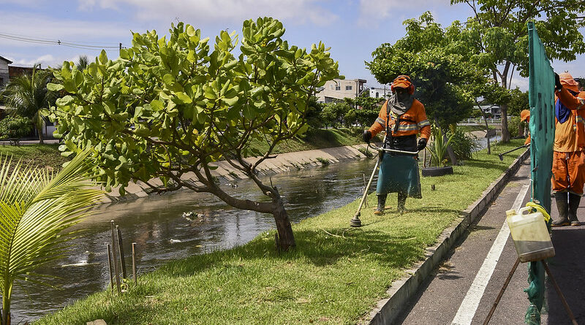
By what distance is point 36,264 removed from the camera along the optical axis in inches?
156

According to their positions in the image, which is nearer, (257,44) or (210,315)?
(210,315)

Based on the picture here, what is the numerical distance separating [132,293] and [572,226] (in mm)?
6259

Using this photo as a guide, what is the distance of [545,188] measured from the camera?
14.8 feet

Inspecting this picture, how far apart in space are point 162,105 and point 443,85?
14.4 m

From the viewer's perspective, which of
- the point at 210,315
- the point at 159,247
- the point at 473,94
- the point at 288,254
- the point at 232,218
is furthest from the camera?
the point at 473,94

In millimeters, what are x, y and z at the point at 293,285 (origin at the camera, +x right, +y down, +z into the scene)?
(10, 1157, 5137)

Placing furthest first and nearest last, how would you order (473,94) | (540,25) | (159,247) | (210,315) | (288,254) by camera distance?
(540,25) > (473,94) > (159,247) > (288,254) > (210,315)

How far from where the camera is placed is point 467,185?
12.5 m

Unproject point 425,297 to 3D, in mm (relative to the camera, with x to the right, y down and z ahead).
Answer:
(1285, 1310, 5312)

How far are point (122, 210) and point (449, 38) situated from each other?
804 inches

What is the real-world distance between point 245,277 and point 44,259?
6.74 ft

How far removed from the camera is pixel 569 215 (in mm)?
8023

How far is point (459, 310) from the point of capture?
15.9 feet

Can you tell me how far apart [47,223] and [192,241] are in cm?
698

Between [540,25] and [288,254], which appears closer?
[288,254]

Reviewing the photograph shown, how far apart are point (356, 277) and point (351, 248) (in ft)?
3.92

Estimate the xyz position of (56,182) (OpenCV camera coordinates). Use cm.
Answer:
(-179, 16, 417)

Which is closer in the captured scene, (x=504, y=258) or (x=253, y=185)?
(x=504, y=258)

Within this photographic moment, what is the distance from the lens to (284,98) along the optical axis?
5.95 metres

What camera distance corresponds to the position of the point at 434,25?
93.1 feet

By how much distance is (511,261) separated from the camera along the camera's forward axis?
6.34 metres

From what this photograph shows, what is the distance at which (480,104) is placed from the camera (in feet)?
82.6
